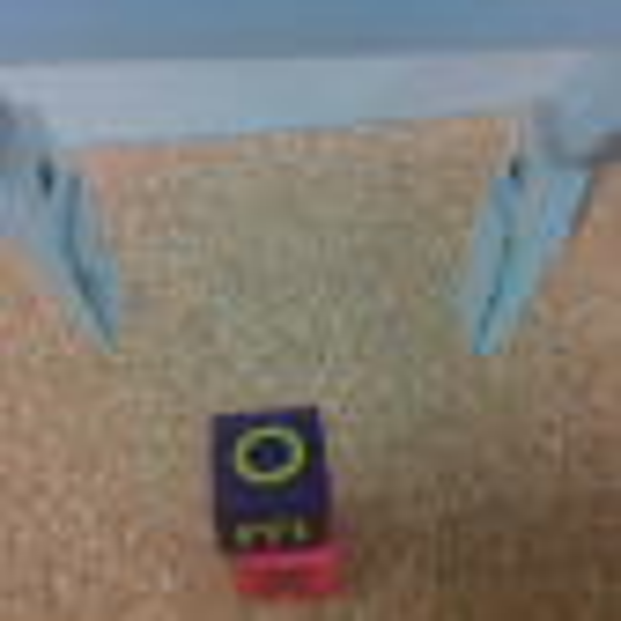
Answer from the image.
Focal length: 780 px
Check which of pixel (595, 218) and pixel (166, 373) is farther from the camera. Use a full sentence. As for pixel (595, 218) and pixel (166, 373), the farther away is pixel (595, 218).
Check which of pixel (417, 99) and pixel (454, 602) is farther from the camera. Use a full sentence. As for pixel (417, 99) and pixel (454, 602), the farther away is pixel (417, 99).
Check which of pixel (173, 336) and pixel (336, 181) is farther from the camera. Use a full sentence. As for pixel (173, 336) and pixel (336, 181), the farther away is pixel (336, 181).
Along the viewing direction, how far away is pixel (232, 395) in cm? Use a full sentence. The camera is separated from pixel (232, 395) by 33.4 cm.
